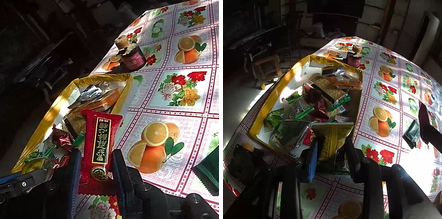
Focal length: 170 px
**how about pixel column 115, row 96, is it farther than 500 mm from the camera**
No.

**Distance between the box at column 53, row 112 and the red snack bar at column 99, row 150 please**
326 mm.

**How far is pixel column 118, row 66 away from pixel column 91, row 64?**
1256 mm.

